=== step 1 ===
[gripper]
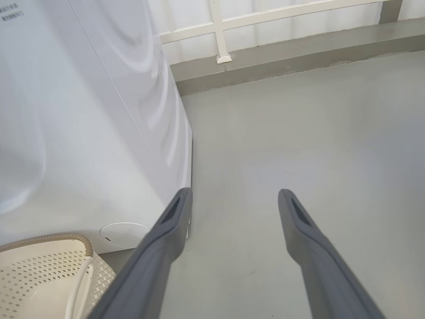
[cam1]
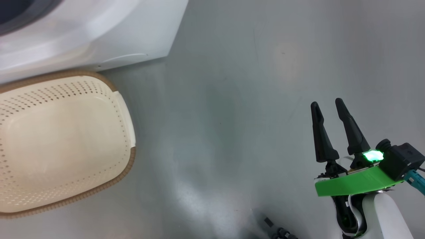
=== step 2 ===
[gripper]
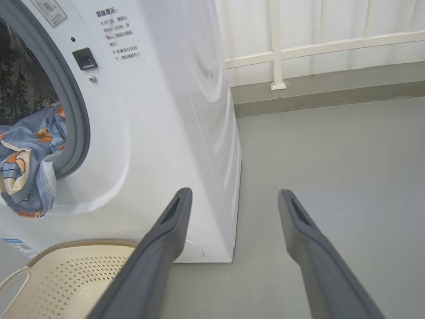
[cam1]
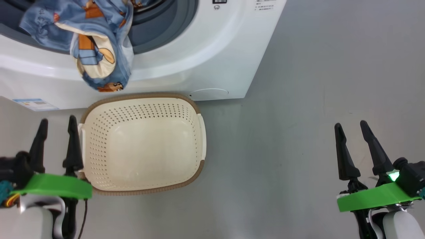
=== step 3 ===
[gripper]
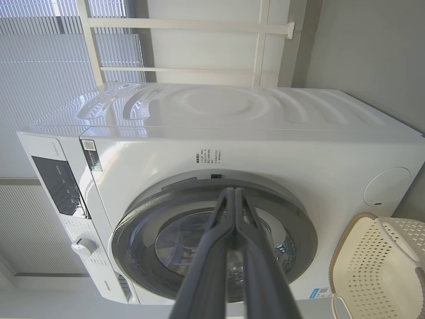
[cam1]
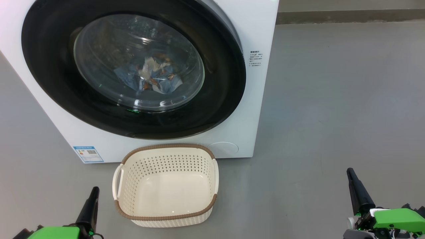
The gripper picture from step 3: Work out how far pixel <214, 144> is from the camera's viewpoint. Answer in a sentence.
Pixel <214, 144> appears at a camera distance of 37.9 cm.

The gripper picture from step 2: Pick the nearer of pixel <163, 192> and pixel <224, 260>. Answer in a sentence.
Weighing pixel <163, 192> against pixel <224, 260> for camera distance, the nearer is pixel <163, 192>.

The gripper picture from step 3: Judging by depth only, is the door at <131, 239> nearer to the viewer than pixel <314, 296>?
Yes.

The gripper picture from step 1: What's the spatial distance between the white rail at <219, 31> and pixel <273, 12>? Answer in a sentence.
Pixel <273, 12> lies at a distance from the white rail at <219, 31> of about 23.1 cm.

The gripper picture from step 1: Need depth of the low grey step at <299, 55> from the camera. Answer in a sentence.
The distance between the lens and the low grey step at <299, 55> is 86.4 cm.

